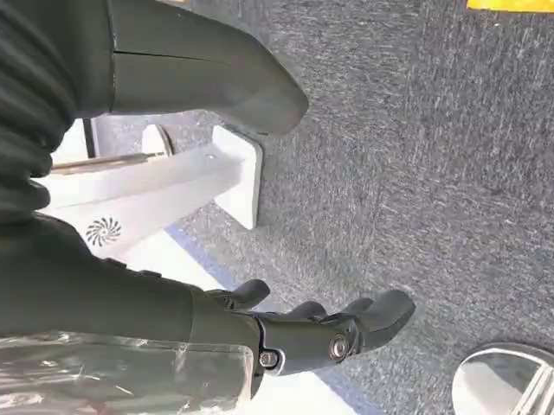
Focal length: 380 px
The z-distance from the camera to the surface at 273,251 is 1279 mm.
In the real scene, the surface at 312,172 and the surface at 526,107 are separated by 556 mm, point to point.
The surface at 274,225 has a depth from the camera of 1242 mm.
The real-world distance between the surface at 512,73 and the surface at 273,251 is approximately 872 mm.
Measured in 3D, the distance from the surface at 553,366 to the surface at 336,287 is 556 mm.
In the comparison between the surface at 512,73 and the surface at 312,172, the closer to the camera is the surface at 512,73.
